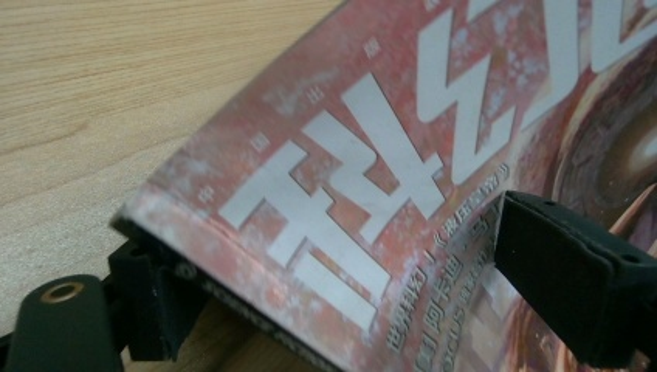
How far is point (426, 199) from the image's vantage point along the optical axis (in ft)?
0.258

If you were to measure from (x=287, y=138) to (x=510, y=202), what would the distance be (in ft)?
0.198

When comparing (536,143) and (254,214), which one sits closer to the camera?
(254,214)

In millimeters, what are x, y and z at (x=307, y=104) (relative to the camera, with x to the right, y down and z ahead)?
(-4, -16, 64)

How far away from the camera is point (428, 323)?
80 millimetres

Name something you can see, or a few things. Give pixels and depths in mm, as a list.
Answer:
- cover (372, 161): 72 mm

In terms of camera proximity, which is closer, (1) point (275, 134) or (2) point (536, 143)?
(1) point (275, 134)

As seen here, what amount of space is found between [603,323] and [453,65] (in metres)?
0.059

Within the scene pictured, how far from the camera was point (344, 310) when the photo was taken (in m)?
0.066

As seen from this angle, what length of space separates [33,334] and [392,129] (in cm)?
7.0

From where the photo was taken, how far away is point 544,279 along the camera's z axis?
7.5cm

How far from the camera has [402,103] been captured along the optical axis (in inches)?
2.84

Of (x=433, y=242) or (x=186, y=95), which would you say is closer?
(x=433, y=242)

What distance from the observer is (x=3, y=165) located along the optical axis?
95 mm

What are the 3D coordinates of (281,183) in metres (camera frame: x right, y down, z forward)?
(-0.009, -0.001, 0.062)

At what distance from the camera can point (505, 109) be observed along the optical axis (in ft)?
0.276

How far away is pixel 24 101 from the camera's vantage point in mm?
105

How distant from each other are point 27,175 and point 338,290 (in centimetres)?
9.7
